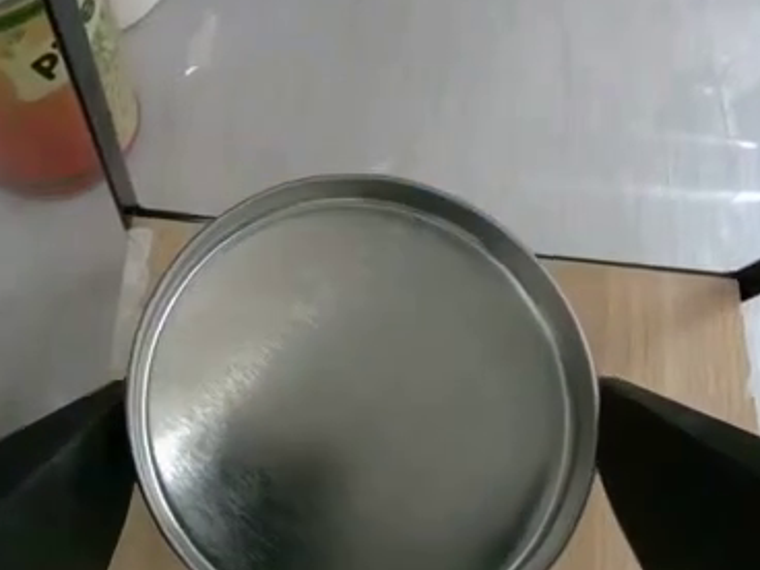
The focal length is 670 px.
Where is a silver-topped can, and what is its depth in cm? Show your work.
Location: (360, 409)
Endpoints: (127, 414), (597, 414)
Apparent size = 597 - 127 = 470 px
Real size: about 6.8 cm
Depth = focal length * real size / apparent size = 670 * 6.8 / 470 = 9.7 cm
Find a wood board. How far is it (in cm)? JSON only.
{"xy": [676, 347], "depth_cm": 21.0}
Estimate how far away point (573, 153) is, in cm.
28.3
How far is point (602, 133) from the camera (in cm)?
28.8
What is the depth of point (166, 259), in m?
0.199
